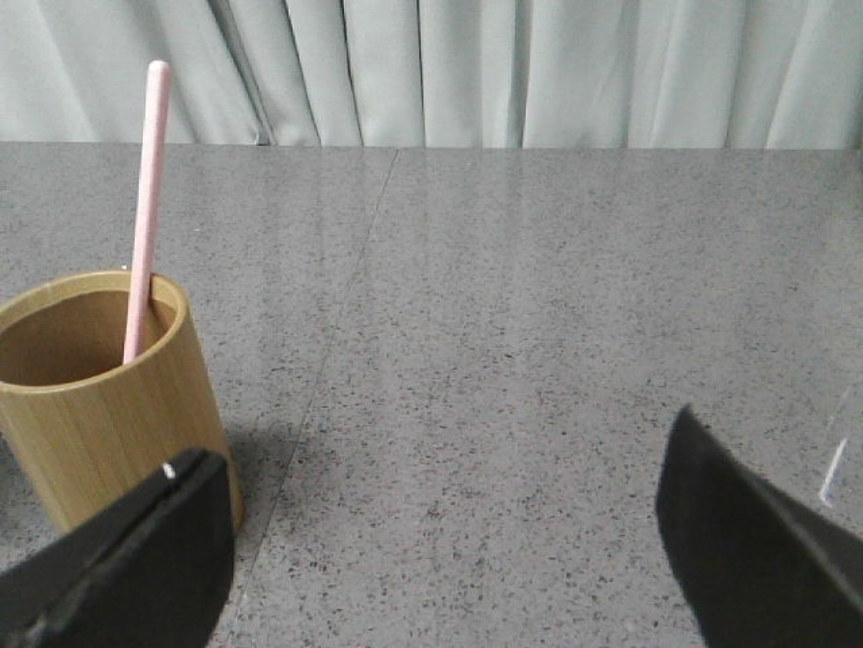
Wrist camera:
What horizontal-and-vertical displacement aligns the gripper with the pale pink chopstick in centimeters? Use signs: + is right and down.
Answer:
[-11.2, -6.6]
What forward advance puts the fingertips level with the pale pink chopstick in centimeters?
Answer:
18.7
